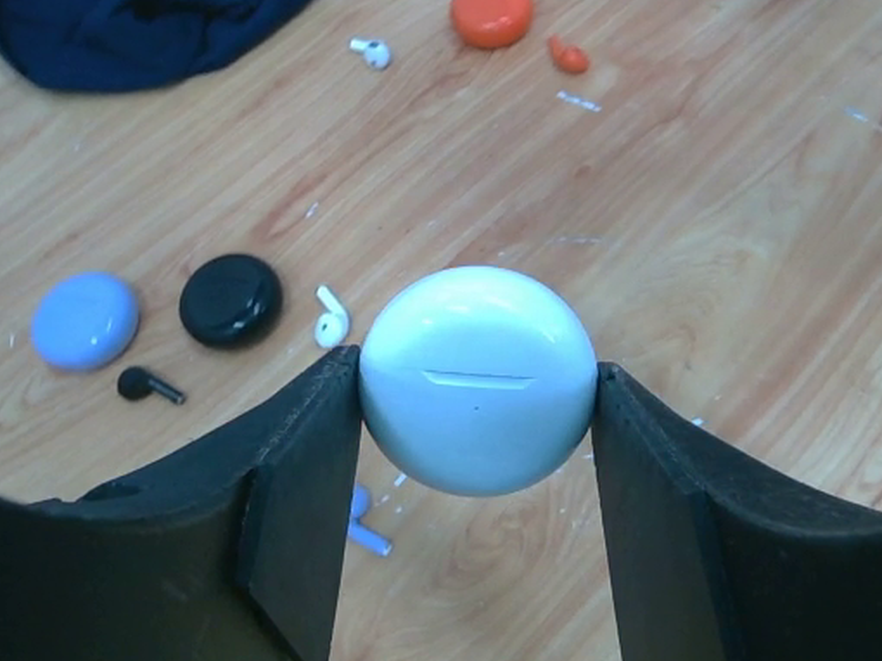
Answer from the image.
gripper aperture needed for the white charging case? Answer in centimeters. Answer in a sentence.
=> In reality, the white charging case is 4.6cm wide.
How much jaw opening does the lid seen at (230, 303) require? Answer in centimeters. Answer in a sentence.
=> For the lid seen at (230, 303), the width is 4.8cm.
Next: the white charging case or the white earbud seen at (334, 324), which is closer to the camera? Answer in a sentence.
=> In this photo, of the white charging case and the white earbud seen at (334, 324), the one closer to the camera is the white charging case.
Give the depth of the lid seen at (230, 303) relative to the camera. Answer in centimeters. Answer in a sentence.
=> The camera is separated from the lid seen at (230, 303) by 31.2cm.
